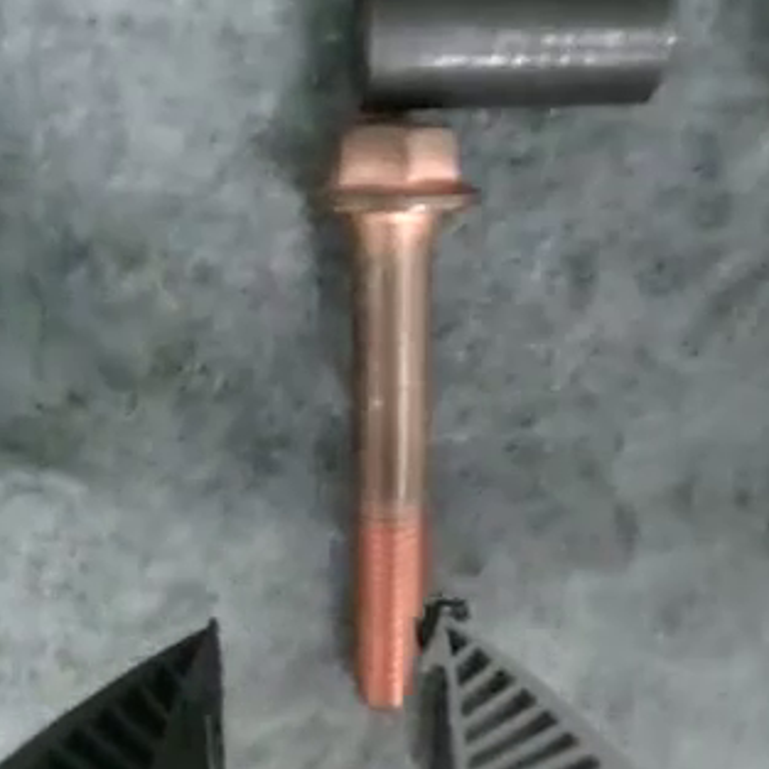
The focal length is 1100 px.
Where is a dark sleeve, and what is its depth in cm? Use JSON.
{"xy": [512, 20], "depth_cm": 12.1}
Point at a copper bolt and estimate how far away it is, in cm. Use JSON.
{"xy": [389, 401], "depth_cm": 13.4}
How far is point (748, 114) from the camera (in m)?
0.138
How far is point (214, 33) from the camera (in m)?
0.132
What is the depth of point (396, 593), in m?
0.143
